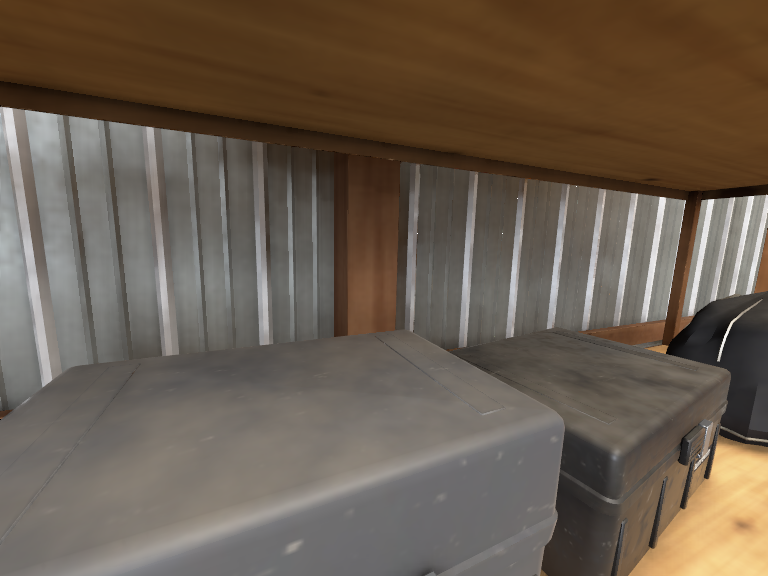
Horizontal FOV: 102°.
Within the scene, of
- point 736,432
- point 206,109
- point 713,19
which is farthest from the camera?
point 736,432

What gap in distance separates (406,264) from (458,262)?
21.7 centimetres

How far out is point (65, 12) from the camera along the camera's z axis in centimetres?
30.5

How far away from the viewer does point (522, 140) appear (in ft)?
2.133

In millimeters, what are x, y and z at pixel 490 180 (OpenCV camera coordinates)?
(396, -400, 1147)

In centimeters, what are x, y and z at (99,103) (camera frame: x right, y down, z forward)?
(-45.5, -29.5, 49.3)

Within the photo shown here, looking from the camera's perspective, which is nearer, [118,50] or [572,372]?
[118,50]

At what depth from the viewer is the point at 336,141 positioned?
0.645m

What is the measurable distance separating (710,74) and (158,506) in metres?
0.674

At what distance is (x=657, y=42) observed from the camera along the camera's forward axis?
329mm

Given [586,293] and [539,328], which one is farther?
[586,293]

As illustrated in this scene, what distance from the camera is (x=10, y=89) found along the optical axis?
45.3 cm

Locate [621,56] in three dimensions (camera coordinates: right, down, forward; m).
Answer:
(0.273, -0.266, 0.354)

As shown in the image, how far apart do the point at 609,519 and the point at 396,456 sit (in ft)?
0.996

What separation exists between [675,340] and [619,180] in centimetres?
54.9

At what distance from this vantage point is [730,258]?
197.0 centimetres

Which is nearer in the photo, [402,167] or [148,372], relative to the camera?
[148,372]

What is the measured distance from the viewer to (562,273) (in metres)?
1.378

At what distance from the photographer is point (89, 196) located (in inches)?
28.12

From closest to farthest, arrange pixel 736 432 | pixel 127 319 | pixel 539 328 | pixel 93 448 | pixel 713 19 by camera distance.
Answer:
pixel 93 448 → pixel 713 19 → pixel 736 432 → pixel 127 319 → pixel 539 328

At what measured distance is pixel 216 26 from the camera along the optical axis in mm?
320

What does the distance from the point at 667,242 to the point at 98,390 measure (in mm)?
2282

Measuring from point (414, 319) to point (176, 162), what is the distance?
0.831 meters
